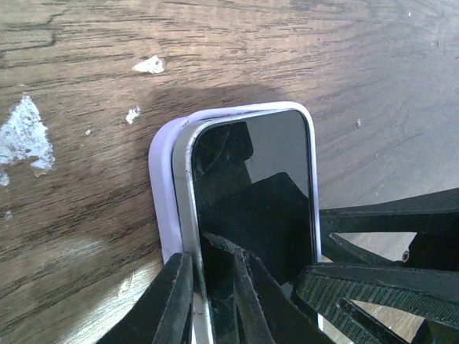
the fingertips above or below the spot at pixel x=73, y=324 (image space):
above
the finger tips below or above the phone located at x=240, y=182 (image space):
below
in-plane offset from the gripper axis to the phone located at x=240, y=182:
right 0.4 in and up 0.8 in
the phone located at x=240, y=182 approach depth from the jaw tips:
0.7 in
